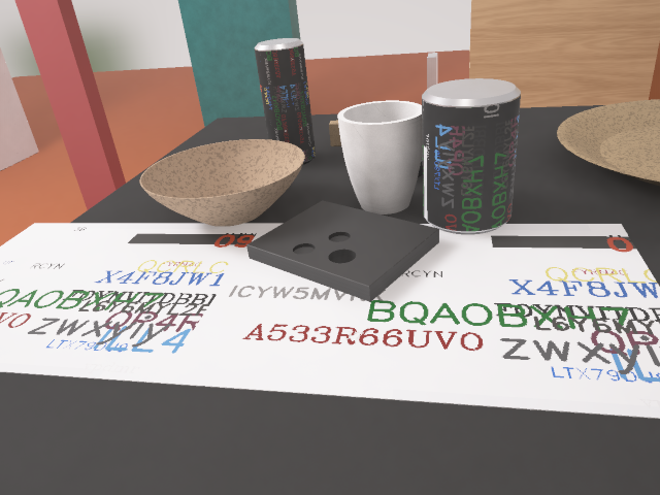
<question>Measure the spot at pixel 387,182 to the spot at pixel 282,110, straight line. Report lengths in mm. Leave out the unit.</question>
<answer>185</answer>
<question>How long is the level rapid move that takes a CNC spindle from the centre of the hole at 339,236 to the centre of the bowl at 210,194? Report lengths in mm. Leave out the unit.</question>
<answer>140</answer>
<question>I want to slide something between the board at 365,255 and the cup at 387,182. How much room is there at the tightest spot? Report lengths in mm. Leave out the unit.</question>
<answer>16</answer>
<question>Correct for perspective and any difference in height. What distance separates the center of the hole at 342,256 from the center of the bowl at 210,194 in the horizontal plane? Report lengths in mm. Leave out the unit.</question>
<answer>163</answer>
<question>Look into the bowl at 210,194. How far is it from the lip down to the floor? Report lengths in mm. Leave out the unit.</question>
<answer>46</answer>
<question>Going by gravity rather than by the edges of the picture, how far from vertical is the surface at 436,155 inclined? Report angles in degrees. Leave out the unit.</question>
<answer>0</answer>
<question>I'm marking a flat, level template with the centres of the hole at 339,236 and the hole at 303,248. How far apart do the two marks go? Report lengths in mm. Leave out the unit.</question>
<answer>32</answer>
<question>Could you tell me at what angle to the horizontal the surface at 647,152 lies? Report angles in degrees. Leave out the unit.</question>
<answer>0</answer>
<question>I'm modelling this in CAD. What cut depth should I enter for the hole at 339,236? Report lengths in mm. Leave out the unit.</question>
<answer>4</answer>
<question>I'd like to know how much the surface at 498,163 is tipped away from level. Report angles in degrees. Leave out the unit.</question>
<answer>90</answer>
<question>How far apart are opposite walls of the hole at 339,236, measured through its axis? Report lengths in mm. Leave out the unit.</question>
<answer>18</answer>
